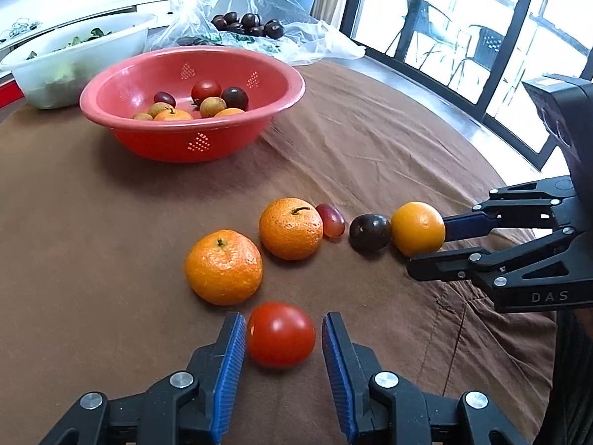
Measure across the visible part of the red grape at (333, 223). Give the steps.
True size ≈ 2.4 cm
Endpoints: (327, 203), (337, 237)
Size in pixels = √((337 − 327)² + (237 − 203)²) = 35 px
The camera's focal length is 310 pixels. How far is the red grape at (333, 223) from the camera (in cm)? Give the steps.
Depth = focal length × true size ÷ size in pixels = 310 × 2.4 ÷ 35 = 21.3 cm
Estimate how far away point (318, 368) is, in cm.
14.7
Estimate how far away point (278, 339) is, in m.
0.122
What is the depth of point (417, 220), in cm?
18.4
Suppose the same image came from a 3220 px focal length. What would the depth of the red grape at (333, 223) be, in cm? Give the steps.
Depth = focal length × true size ÷ size in pixels = 3220 × 2.4 ÷ 35 = 220.8 cm
